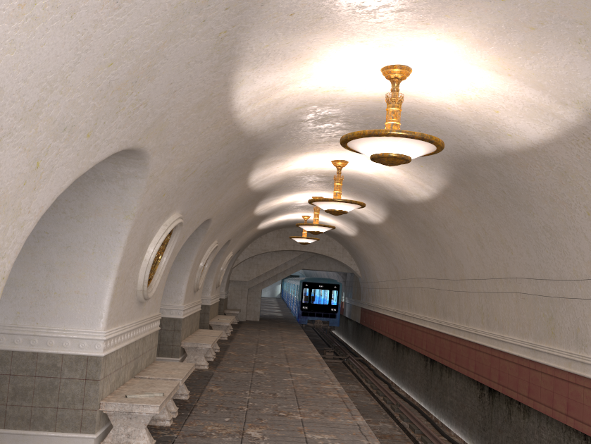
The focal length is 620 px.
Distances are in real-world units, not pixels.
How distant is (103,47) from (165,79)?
3.35ft

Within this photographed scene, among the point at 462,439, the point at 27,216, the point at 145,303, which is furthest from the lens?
the point at 462,439

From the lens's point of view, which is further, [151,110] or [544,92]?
[544,92]

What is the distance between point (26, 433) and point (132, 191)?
105 inches

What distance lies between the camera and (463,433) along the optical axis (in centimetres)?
1215

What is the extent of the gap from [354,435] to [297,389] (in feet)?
10.2

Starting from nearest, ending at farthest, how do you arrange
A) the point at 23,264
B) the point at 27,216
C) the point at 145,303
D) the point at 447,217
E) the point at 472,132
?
the point at 27,216 → the point at 23,264 → the point at 472,132 → the point at 145,303 → the point at 447,217

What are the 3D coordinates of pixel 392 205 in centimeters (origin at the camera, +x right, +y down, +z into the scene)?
(209, -36, 1341)

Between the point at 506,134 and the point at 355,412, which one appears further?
the point at 355,412

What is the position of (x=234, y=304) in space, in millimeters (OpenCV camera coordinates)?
(-2592, 3479, 26475)

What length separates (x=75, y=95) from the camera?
11.4 ft

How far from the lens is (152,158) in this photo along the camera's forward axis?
554 cm

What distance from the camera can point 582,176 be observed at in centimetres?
641

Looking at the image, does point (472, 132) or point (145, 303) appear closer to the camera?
point (472, 132)

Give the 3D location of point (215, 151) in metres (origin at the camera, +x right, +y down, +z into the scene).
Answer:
(-0.91, -0.81, 7.16)

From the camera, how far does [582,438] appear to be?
25.2 ft

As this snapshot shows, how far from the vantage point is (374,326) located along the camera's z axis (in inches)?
883

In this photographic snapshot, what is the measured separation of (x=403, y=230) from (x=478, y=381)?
4267 mm

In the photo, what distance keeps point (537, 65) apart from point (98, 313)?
189 inches

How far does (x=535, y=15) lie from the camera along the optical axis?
14.9ft

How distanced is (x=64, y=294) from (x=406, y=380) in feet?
41.7

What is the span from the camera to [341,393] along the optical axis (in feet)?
35.1

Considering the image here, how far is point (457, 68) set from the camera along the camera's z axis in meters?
5.84
